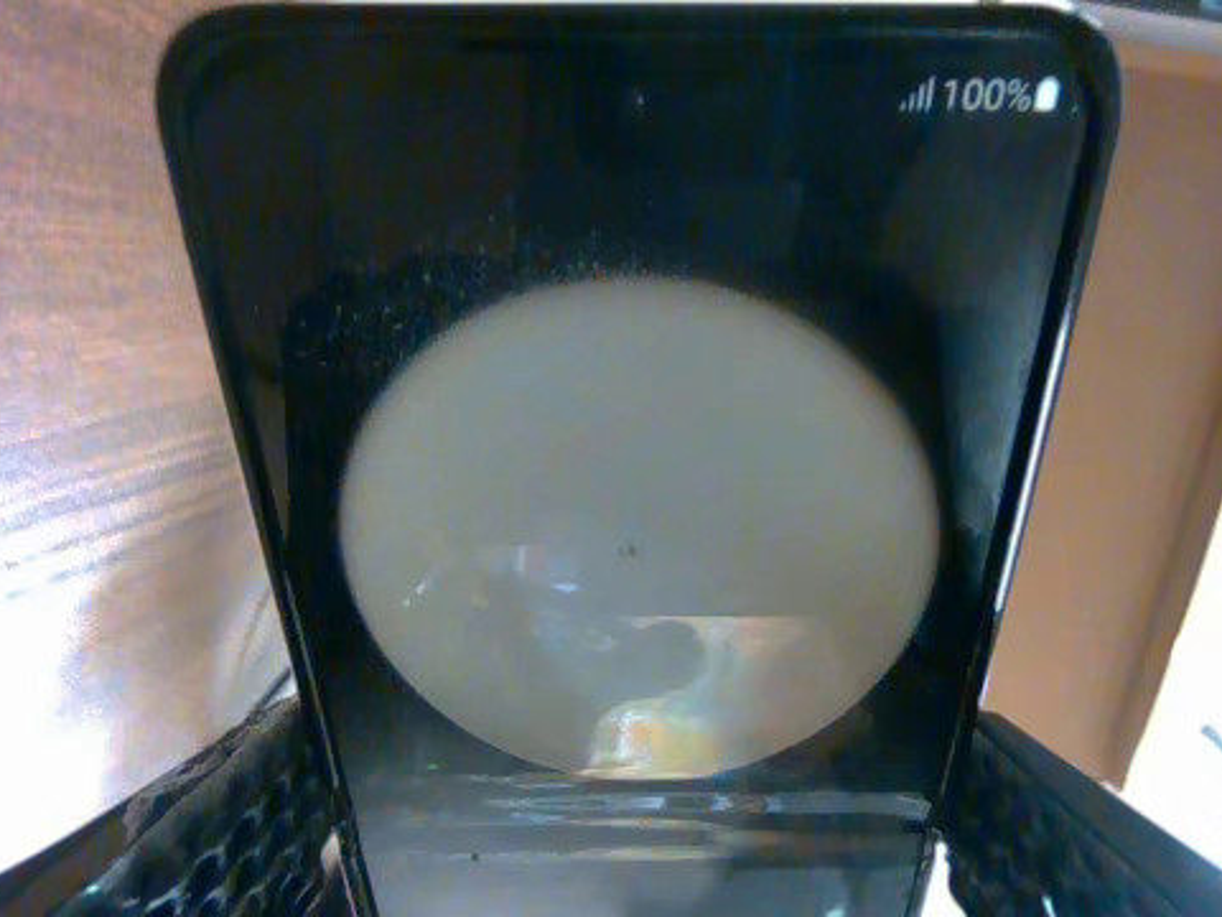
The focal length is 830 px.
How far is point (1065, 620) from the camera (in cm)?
98.3
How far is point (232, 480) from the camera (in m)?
0.334
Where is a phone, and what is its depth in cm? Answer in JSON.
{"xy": [637, 255], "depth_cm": 6.8}
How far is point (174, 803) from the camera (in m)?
0.068
